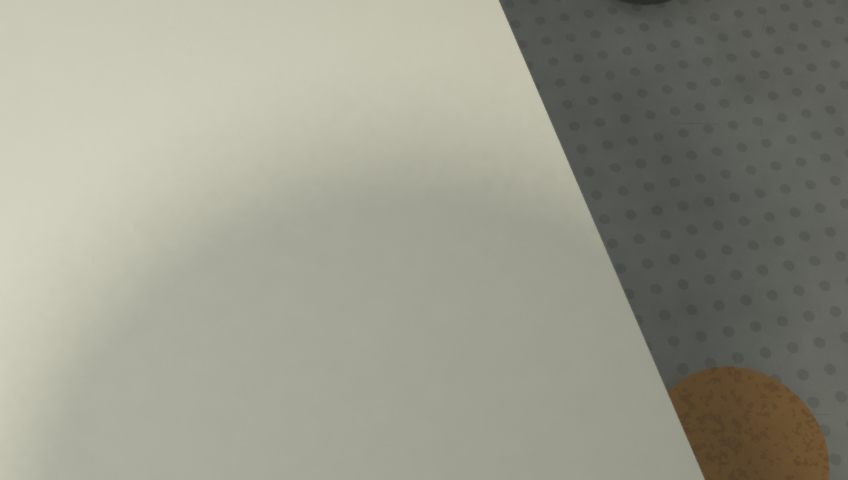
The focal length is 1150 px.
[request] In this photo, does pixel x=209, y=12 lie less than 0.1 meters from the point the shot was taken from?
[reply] no
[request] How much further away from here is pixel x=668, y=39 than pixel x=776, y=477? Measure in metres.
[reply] around 0.135 meters
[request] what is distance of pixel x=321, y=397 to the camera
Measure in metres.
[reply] around 0.183 meters
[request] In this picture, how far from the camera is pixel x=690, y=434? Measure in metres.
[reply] around 0.622 meters
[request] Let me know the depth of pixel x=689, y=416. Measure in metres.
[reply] around 0.627 meters
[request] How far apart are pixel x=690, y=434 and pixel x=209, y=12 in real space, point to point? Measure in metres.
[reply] around 0.470 meters
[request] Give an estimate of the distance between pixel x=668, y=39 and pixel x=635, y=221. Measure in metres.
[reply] around 0.140 meters
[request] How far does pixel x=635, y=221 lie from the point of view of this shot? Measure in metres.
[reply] around 0.685 meters
